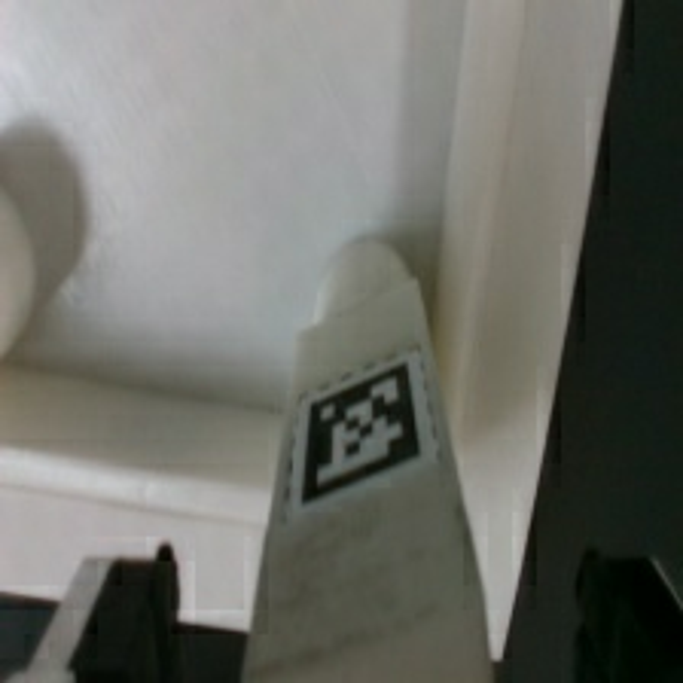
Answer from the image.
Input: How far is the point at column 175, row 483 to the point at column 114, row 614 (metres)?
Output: 0.06
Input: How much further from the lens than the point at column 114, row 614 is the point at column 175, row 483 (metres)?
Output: 0.06
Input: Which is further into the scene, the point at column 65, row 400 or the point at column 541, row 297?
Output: point at column 65, row 400
